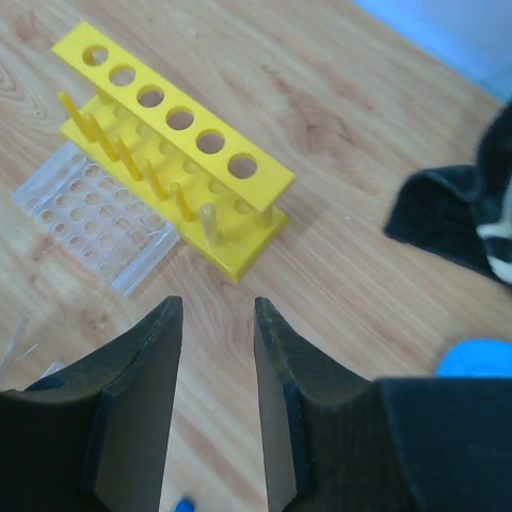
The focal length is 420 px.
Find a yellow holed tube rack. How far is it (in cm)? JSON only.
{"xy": [156, 123], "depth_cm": 31.7}
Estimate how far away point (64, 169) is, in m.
0.379
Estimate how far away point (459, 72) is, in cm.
43.2
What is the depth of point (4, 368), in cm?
35.8
